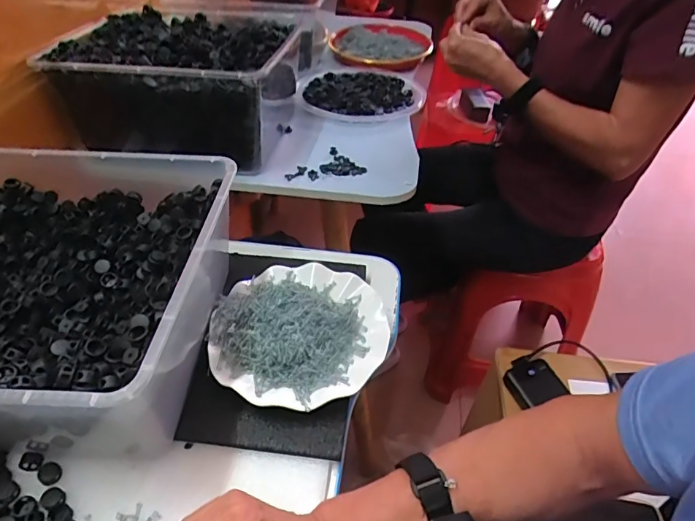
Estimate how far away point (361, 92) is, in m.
0.862
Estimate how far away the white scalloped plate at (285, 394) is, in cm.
50.7
